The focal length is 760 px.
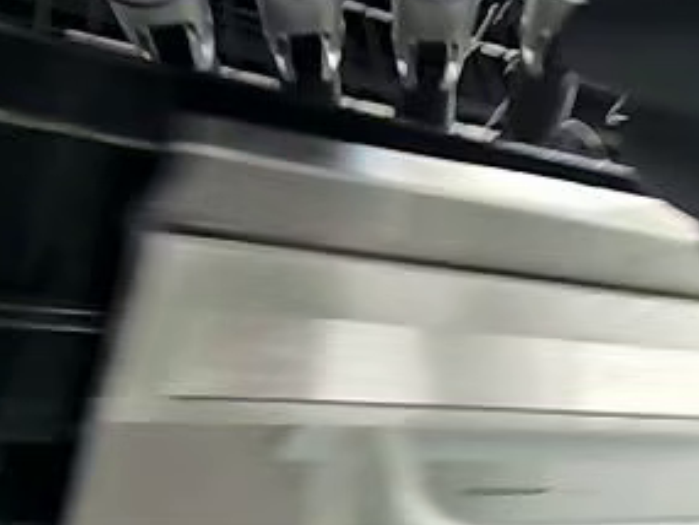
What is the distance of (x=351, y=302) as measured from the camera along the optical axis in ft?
0.49

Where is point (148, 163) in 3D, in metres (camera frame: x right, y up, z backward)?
(-0.028, 0.014, -0.111)

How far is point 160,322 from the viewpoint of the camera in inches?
5.69

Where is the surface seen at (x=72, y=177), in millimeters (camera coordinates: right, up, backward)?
(-43, 13, -124)

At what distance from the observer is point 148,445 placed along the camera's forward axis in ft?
0.58

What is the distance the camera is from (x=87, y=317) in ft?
0.45

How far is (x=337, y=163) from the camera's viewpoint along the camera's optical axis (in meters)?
0.12

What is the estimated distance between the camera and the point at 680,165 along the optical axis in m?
0.07

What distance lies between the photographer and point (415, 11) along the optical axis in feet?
0.41

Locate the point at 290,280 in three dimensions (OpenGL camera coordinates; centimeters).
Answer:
(-1.1, -0.4, -14.3)

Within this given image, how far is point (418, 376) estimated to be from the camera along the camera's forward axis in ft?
0.56

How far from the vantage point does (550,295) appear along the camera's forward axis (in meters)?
0.15
